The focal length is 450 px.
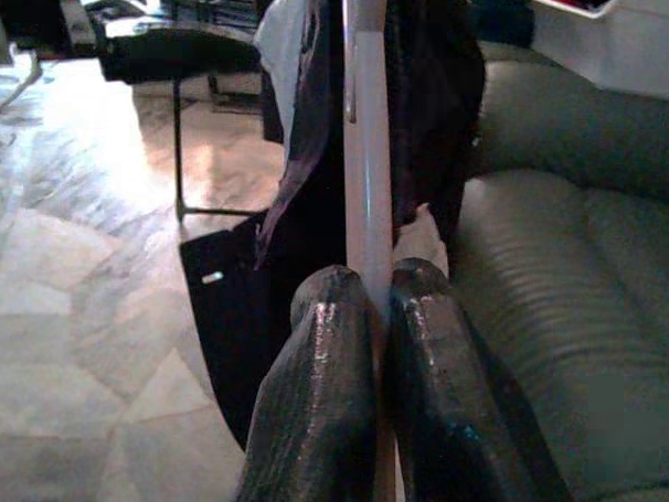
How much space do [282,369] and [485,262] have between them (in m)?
0.631

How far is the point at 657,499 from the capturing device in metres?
0.402

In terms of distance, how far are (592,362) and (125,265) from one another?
3.248 feet

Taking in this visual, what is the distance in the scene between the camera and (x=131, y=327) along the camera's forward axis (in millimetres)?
957

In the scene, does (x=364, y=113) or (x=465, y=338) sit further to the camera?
(x=364, y=113)

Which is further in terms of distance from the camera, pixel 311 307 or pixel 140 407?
pixel 140 407

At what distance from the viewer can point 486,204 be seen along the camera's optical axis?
0.700 m

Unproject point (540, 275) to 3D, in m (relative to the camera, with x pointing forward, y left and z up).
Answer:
(0.592, -0.276, -0.032)

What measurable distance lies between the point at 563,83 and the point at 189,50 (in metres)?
0.768

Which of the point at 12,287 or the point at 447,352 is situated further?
the point at 12,287

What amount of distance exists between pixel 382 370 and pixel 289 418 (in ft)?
0.094

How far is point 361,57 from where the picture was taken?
0.095m

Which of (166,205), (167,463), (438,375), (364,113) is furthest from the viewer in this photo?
(166,205)

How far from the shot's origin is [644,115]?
786 millimetres

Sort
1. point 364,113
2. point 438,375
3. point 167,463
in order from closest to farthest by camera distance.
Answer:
point 438,375 < point 364,113 < point 167,463

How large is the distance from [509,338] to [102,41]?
541 millimetres

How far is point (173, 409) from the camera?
84.4cm

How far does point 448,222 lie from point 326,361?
2.072ft

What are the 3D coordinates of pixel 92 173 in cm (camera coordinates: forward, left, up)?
(133.0, 72.4, 23.1)

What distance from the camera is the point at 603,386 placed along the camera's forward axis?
478 millimetres

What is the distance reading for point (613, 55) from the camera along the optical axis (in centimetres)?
76.8

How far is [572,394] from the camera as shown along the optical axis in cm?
48.6

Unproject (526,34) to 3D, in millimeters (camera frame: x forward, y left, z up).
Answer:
(999, -437, 494)
